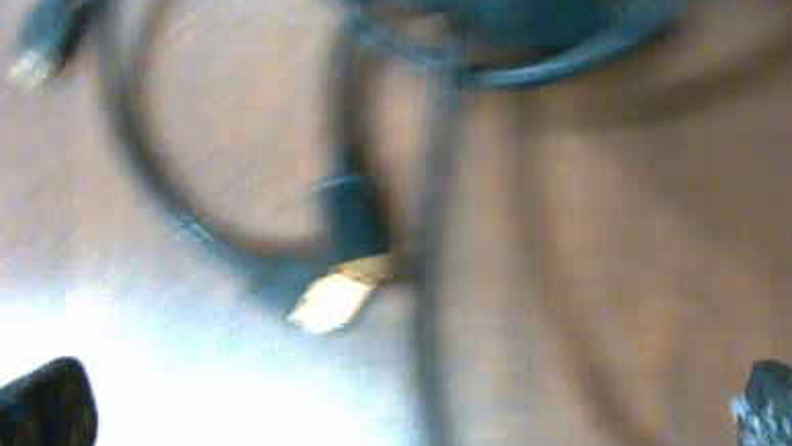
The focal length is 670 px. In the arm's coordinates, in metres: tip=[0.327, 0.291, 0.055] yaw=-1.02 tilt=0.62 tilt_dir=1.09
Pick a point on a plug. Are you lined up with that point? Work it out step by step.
Plug: pixel (336, 295)
Going straight down, the gripper lands at: (513, 324)
Error right in the picture ≈ -0.046 m
Error up in the picture ≈ 0.004 m
Picture right, in the arm's axes = (cos(yaw), sin(yaw)) = (cos(-1.02), sin(-1.02)) = (0.523, -0.852)
Picture up, in the arm's axes = (-sin(yaw), cos(yaw)) = (0.852, 0.523)
Move = error right × picture right + error up × picture up = -0.046 × (0.523, -0.852) + 0.004 × (0.852, 0.523) = (-0.021, 0.041) m
New position = tip + move = (0.327, 0.291) + (-0.021, 0.041) = (0.306, 0.332) m
Length of the move = √((-0.021)² + 0.041²) = 0.046 m
Lined up (within 0.02 m)? 0.046 ≥ 0.02, so no
